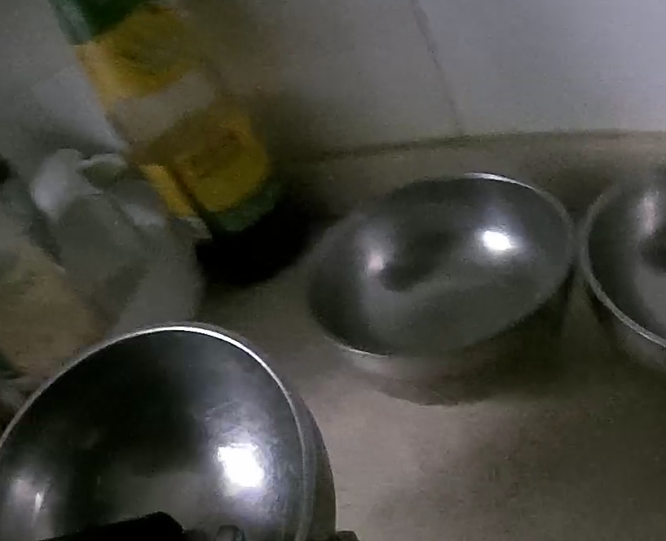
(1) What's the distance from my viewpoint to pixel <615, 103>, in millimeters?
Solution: From where the picture was taken, pixel <615, 103> is about 280mm away.
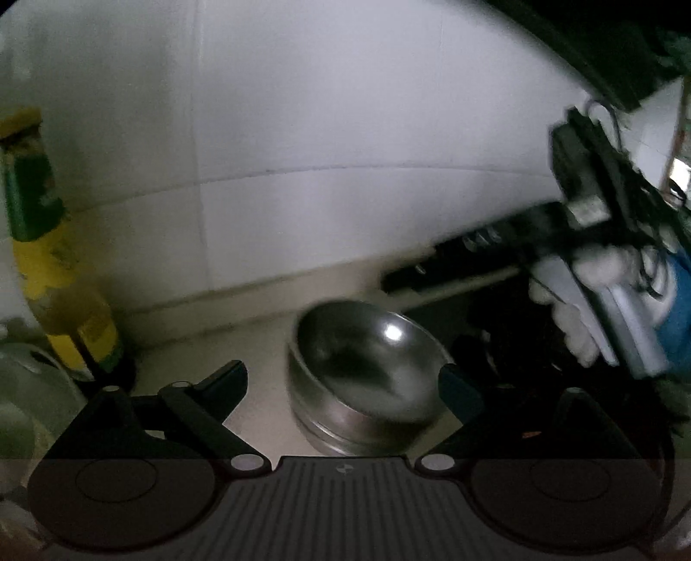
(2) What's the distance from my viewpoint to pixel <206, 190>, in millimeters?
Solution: From where the picture was taken, pixel <206, 190> is about 232mm away.
